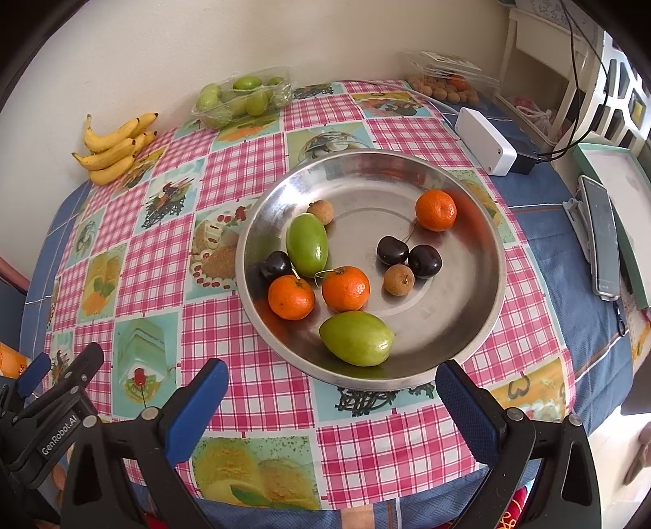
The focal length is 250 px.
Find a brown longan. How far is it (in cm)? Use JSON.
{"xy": [399, 280], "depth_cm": 19.2}
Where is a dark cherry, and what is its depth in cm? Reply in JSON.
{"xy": [277, 265], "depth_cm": 20.6}
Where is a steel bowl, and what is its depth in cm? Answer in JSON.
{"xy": [468, 285], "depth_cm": 20.2}
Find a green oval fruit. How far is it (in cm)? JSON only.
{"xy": [357, 338], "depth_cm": 16.6}
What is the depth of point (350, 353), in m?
0.166
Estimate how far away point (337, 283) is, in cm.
18.5
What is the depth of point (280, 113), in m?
0.353
